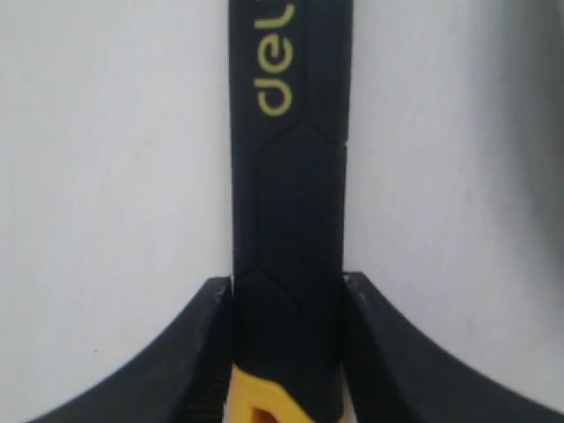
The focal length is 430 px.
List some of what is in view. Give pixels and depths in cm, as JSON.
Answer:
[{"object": "handle", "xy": [291, 203], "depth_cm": 9.7}]

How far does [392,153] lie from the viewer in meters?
0.109

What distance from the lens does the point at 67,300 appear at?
14.8 cm

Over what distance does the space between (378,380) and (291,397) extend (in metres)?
0.038

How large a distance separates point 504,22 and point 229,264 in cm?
9.2

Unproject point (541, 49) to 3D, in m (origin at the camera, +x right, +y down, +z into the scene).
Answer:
(0.056, -0.030, 0.093)

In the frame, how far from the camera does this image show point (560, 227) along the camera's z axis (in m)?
0.099

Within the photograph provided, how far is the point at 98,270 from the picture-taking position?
141mm

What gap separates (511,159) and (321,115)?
0.045 metres

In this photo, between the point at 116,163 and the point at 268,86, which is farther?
the point at 116,163

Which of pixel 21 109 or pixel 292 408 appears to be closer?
pixel 292 408

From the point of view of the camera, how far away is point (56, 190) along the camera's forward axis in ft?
0.456

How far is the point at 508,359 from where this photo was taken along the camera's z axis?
110 mm

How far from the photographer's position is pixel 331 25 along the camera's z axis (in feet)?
0.310

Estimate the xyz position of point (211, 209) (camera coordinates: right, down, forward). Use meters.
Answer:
(-0.020, 0.005, 0.126)

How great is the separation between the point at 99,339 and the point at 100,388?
88 mm

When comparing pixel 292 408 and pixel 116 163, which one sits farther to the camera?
pixel 116 163

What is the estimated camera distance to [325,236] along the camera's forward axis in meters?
0.098
